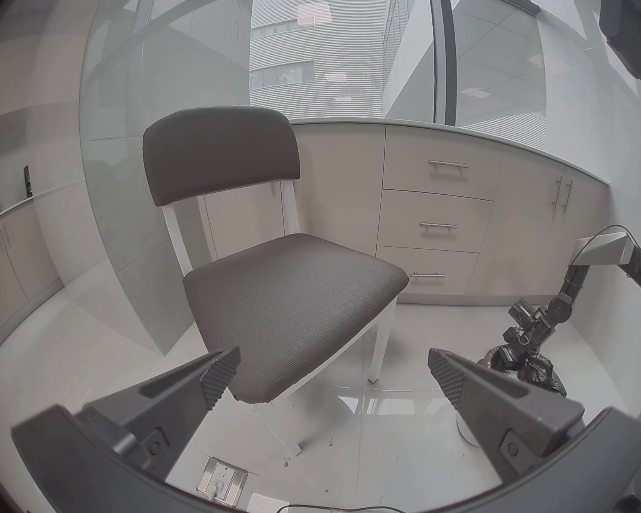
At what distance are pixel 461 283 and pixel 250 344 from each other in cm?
90.2

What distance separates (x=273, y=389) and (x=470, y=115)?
56.65 inches

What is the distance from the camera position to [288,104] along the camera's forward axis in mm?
1138

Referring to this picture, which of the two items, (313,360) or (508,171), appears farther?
(508,171)

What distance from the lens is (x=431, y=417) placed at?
466 millimetres

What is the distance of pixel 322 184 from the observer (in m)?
0.703

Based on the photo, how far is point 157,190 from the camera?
0.332 meters

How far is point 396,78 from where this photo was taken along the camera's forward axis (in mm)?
925

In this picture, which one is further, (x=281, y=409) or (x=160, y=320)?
(x=160, y=320)

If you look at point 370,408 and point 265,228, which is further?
point 265,228

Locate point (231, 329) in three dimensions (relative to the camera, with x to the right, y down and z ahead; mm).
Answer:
(-128, 105, 267)

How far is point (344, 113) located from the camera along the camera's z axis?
1121 millimetres

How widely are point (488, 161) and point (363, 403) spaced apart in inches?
36.49

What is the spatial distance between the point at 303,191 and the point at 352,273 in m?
0.450

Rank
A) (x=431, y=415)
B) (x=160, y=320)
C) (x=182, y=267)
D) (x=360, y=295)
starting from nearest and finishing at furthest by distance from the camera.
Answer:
(x=360, y=295)
(x=182, y=267)
(x=431, y=415)
(x=160, y=320)

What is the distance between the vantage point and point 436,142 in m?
0.552

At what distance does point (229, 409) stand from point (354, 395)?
40.1cm

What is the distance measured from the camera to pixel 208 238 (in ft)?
2.944

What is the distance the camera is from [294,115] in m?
1.171

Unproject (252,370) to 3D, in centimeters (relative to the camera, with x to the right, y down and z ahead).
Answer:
(-8.0, 13.3, 21.2)

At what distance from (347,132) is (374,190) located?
0.221 meters

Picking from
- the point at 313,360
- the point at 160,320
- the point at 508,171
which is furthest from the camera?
the point at 160,320

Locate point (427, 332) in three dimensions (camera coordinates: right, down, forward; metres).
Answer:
(0.461, 0.333, 0.780)
